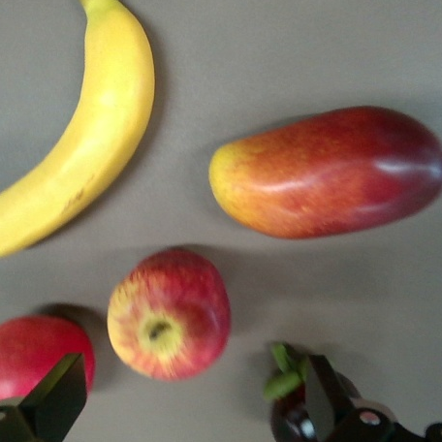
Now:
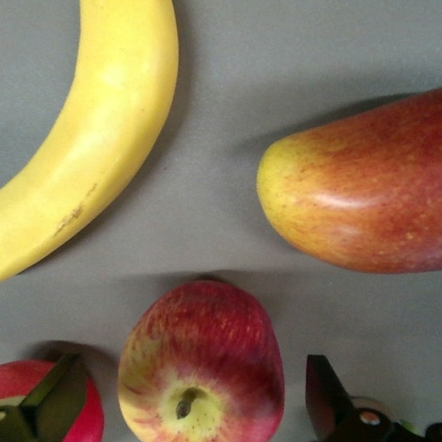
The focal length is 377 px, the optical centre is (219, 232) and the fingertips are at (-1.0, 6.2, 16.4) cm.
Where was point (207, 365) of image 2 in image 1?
[170, 301]
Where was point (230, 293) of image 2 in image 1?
[191, 256]
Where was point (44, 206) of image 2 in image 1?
[55, 190]
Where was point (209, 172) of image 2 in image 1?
[178, 168]
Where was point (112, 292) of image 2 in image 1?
[103, 262]
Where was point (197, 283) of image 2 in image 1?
[168, 251]
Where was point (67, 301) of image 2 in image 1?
[67, 270]
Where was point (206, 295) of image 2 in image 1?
[173, 257]
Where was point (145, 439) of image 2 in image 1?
[127, 358]
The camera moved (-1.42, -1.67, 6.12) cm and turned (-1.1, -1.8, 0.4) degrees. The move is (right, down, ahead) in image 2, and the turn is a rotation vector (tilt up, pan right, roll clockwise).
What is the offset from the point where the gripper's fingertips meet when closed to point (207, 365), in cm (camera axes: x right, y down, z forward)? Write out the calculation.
Same point in image 1: (170, 301)
Lens distortion: small
Corrected for the turn = (170, 301) rotated by (1.1, 1.8, -0.4) degrees = (183, 294)
Disparity in y = 294 - 365 = -71 px
Pixels from centre = 294 - 232 = 62 px
Depth = (focal length · move down - pixels from centre · move ahead) / disparity = (377 · (-1.67) - 62 · 6.12) / (-71) = (-629.59 - 379.44) / (-71) = -1009.03 / (-71) = 14.2 cm
Right of the camera = (x - centre x) · depth / focal length = (207 - 219) · 14.2 / 377 = -0.5 cm
Down from the camera = (y - centre y) · depth / focal length = (365 - 232) · 14.2 / 377 = 5.0 cm
From the fingertips = (right, down, depth) - fingertips = (-0.5, 5.0, 14.2) - (-1.0, 6.2, 16.4) = (0.5, -1.2, -2.2) cm
Between the fingers? maybe
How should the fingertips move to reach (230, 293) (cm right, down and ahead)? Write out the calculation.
Same point in image 1: (191, 256)
Lens distortion: small
Corrected for the turn = (191, 256) rotated by (1.1, 1.8, -0.4) degrees = (203, 249)
Disparity in y = 249 - 293 = -44 px
Pixels from centre = 249 - 232 = 17 px
Depth = (focal length · move down - pixels from centre · move ahead) / disparity = (377 · (-1.67) - 17 · 6.12) / (-44) = (-629.59 - 104.04) / (-44) = -733.63 / (-44) = 16.7 cm
Right of the camera = (x - centre x) · depth / focal length = (230 - 219) · 16.7 / 377 = 0.5 cm
Down from the camera = (y - centre y) · depth / focal length = (293 - 232) · 16.7 / 377 = 2.7 cm
From the fingertips = (right, down, depth) - fingertips = (0.5, 2.7, 16.7) - (-1.0, 6.2, 16.4) = (1.5, -3.5, 0.3) cm
Between the fingers? no
